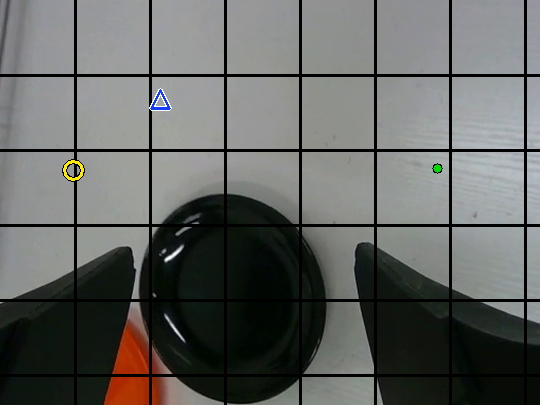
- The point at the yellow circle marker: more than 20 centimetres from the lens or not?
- Yep
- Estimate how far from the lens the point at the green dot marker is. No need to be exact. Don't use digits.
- Twenty-six centimetres
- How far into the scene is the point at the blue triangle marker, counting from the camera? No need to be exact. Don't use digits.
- Thirty-four centimetres
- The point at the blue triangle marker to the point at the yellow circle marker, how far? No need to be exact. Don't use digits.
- Eleven centimetres
